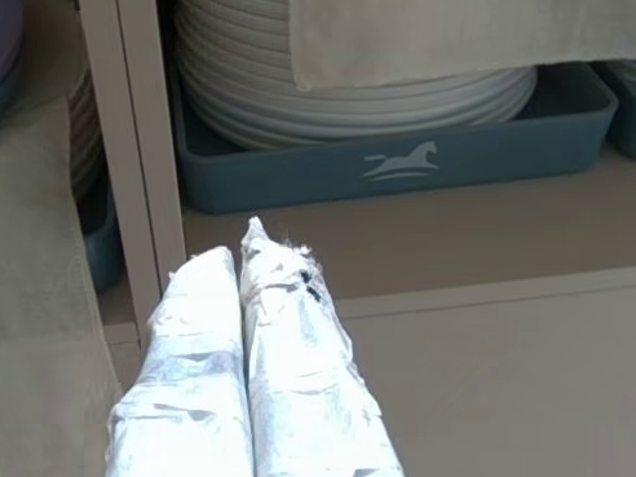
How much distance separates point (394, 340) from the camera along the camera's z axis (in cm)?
47.4

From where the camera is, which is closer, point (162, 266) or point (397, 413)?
point (162, 266)

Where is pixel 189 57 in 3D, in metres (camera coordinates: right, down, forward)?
(-0.079, -0.108, 0.501)

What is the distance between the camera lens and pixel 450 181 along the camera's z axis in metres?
0.525

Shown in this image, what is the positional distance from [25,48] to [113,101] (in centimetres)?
14.4

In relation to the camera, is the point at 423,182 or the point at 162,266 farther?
the point at 423,182

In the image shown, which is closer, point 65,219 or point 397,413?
point 65,219

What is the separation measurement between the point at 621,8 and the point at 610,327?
0.173 meters

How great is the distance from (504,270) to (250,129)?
0.540 ft

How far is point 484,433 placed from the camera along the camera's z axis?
54.0cm

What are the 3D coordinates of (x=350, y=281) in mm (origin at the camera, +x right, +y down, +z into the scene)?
(16, 24, 464)

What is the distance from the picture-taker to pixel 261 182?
0.498m

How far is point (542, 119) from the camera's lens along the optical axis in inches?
20.23

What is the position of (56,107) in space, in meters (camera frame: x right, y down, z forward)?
(-0.146, -0.073, 0.453)

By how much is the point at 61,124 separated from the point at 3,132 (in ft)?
0.105

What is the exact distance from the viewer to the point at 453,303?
46.7cm

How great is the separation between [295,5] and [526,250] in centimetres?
18.4

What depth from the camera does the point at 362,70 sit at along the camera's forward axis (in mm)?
462

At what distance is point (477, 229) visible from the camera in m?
0.498

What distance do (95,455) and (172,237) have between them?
143 mm

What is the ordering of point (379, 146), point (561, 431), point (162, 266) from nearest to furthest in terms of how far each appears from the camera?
point (162, 266), point (379, 146), point (561, 431)

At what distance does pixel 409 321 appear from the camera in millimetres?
467

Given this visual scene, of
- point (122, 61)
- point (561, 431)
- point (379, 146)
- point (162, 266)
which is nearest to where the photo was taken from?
point (122, 61)
